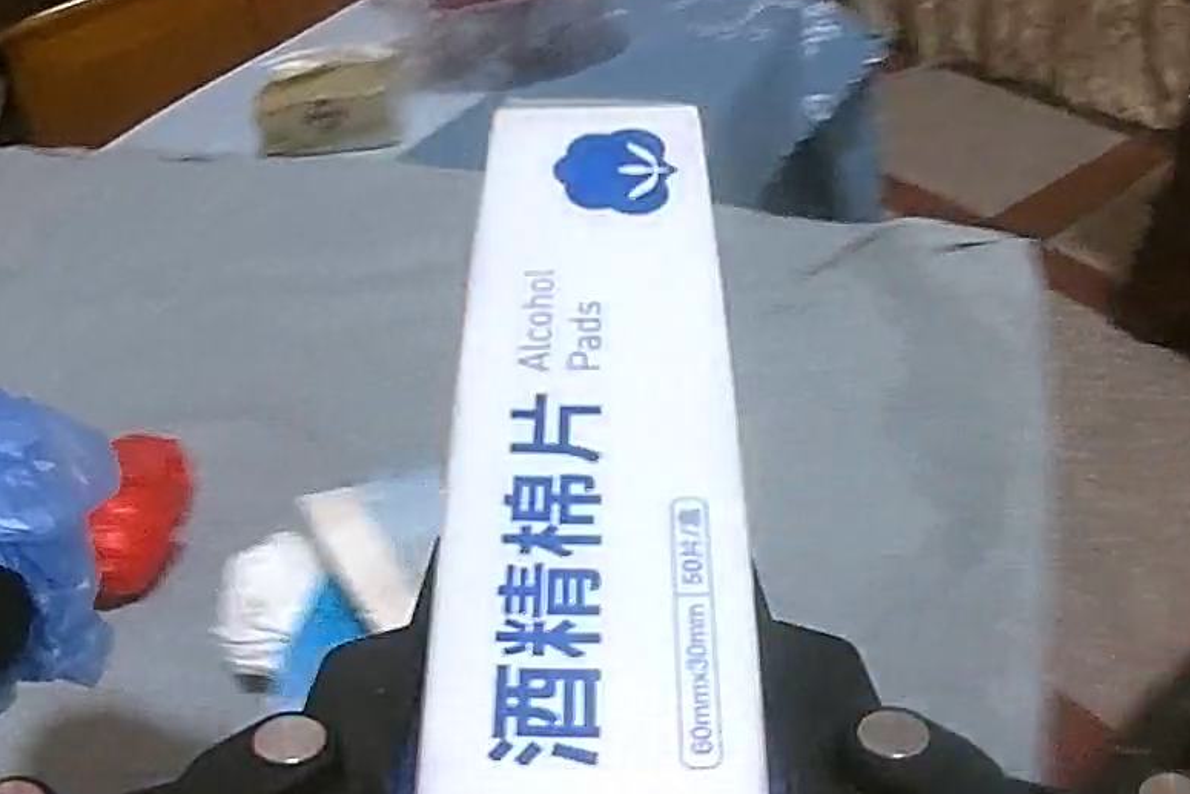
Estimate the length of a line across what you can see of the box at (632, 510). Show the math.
Physical size: about 3.0 cm
Edges: (444, 510), (747, 510)
Apparent size = 747 - 444 = 303 px
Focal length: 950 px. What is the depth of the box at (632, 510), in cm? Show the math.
Distance = focal length * physical size / apparent size = 950 * 3.0 / 303 = 9.4 cm
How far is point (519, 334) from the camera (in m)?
0.105
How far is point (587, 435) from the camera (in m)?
0.096
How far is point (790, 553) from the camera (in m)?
0.351
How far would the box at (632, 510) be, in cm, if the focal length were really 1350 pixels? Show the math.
Distance = focal length * physical size / apparent size = 1350 * 3.0 / 303 = 13.4 cm
